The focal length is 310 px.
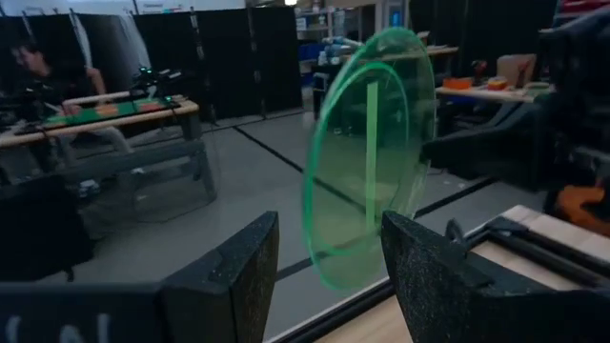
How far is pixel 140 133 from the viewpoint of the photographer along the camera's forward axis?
2.612 metres

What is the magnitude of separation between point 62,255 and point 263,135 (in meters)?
2.988

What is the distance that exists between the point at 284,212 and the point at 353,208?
7.749 feet

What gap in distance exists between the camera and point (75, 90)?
2.674m

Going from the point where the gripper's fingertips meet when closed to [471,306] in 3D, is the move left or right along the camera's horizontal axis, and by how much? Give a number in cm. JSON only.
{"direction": "right", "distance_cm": 2.2}

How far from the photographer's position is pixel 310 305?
5.402 ft

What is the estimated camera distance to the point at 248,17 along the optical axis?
472.0cm

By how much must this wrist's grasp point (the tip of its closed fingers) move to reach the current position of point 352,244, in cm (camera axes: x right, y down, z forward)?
(1.8, 2.4, 7.9)

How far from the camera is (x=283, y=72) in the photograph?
17.325ft

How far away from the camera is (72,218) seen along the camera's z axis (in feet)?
6.414

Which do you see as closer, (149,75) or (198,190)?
(149,75)

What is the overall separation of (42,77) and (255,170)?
6.302 feet

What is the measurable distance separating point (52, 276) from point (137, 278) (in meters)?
0.542

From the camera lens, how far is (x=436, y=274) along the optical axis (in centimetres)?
7.1

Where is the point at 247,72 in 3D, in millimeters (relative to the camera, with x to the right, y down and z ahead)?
(-961, -1649, 4988)

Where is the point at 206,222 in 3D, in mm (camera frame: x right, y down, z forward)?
(-793, 377, 2436)

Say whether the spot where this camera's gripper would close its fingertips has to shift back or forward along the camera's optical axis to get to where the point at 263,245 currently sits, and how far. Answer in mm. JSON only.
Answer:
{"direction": "back", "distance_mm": 29}

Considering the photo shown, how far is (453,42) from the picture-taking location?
4.392 m

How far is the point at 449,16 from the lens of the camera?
4392 mm

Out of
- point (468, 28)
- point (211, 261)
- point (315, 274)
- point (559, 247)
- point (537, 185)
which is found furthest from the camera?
point (468, 28)

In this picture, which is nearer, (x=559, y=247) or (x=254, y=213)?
(x=559, y=247)

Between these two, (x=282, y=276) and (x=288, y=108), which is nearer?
(x=282, y=276)

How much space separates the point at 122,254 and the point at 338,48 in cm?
338.7

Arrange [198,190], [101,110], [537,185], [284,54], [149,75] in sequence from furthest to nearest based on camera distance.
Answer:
1. [284,54]
2. [198,190]
3. [149,75]
4. [101,110]
5. [537,185]

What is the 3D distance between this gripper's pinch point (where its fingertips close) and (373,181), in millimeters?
106

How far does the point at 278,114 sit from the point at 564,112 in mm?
5464

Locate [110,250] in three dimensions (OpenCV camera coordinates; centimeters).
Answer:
(-139.1, 53.3, 216.4)
